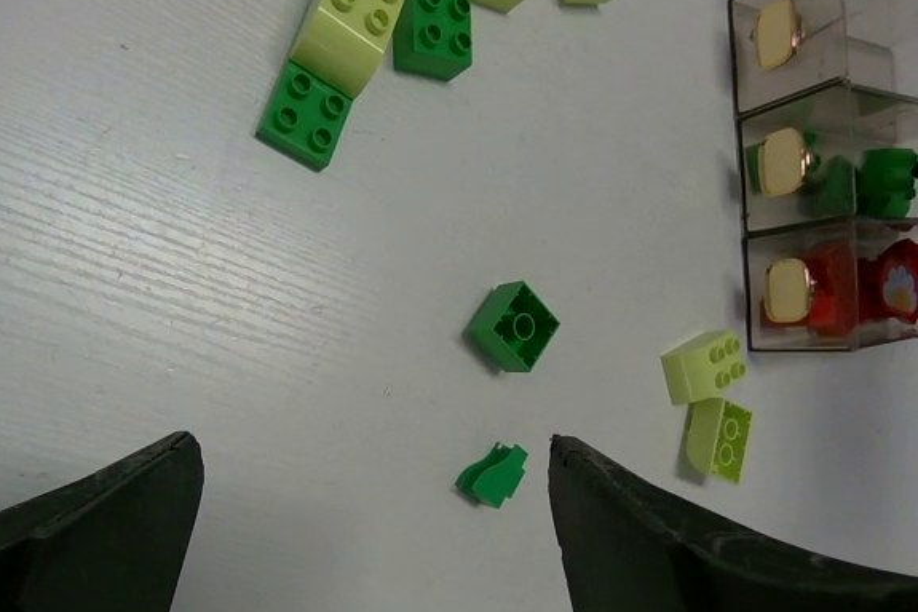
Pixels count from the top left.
If the green lego at column 511, row 328 were shoved sideways into the small square dark green brick at column 305, row 112, which side of the green lego at column 511, row 328 would take the hit, left or right, as the camera sees it?
Answer:
left
If image x increased to the left instead, would the x of the small square dark green brick at column 305, row 112 minus the x of the green lego at column 511, row 328 be negative or positive?
Answer:
positive
If your eyes travel down the frame, which of the green lego at column 511, row 328 or the small square dark green brick at column 305, row 112 is the final one they meet?
Answer:
the green lego
If you swept your eyes up from the bottom edge of the picture, which of the green lego at column 511, row 328 or the small square dark green brick at column 305, row 112 would you come to first?
Answer:
the green lego
